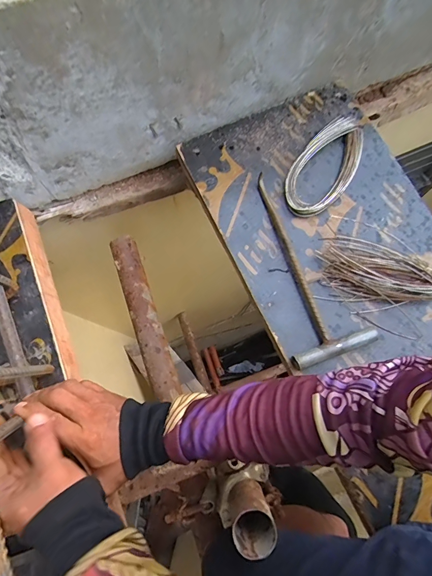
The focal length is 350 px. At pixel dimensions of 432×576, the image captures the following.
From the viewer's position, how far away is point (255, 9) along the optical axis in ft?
1.388

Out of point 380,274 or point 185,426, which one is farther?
point 380,274

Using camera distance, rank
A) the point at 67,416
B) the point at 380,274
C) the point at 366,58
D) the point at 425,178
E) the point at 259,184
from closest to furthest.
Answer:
the point at 67,416, the point at 380,274, the point at 259,184, the point at 366,58, the point at 425,178

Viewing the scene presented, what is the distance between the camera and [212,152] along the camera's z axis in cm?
55.1

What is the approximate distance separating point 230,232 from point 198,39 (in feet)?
0.802

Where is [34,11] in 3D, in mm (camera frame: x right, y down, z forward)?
(-176, -267, 335)

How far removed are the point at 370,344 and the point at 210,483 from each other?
31.9cm

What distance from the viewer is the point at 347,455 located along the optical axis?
1.037ft

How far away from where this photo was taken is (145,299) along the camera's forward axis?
1.963ft

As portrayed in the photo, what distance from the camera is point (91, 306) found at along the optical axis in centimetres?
134.7

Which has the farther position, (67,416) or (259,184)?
(259,184)

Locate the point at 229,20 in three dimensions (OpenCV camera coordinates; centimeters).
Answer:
(1.7, -32.6, 42.3)

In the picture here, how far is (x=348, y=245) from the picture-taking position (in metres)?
0.486

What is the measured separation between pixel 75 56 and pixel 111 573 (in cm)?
50.3

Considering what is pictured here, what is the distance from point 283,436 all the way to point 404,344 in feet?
0.831

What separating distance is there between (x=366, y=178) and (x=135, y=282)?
41.1 centimetres

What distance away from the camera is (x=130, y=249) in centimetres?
62.2

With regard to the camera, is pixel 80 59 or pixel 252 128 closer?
pixel 80 59

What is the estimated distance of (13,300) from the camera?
49.0 cm

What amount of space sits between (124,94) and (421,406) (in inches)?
18.97

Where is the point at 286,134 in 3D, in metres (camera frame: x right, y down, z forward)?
(0.115, -0.248, 0.561)

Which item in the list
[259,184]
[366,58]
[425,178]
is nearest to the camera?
[259,184]

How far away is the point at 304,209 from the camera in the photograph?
511 mm
